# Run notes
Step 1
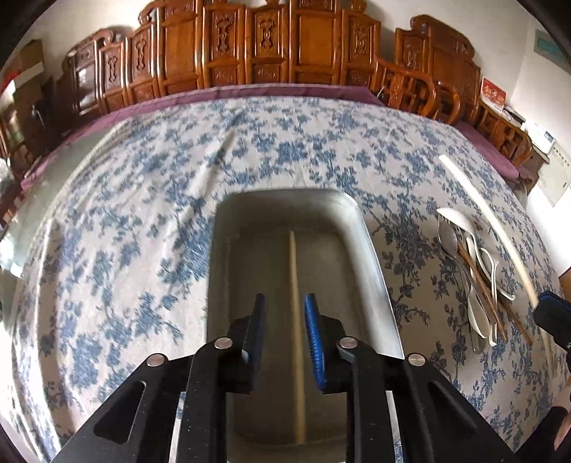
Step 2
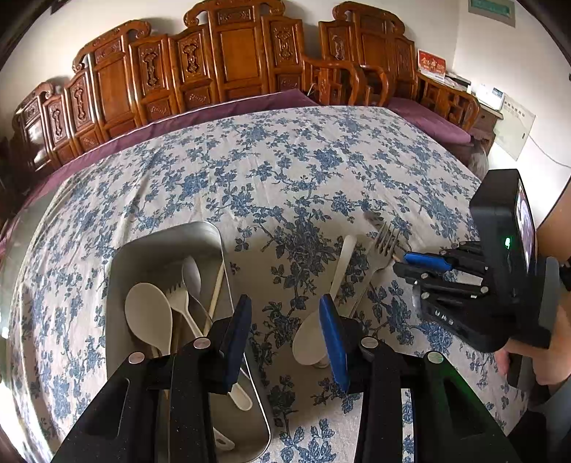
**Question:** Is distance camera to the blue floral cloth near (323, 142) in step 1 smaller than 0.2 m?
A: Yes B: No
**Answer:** B

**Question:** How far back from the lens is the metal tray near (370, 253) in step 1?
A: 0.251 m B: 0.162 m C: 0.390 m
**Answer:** B

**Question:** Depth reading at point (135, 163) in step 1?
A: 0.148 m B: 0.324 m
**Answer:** B

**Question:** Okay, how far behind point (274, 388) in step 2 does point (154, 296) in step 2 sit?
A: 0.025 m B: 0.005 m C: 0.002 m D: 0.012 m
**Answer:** A

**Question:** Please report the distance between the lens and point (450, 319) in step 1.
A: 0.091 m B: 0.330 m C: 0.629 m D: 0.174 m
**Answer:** D

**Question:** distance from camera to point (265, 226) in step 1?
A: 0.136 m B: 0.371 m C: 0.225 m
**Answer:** C

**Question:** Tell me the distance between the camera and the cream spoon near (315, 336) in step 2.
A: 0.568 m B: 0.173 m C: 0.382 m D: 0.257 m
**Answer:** B

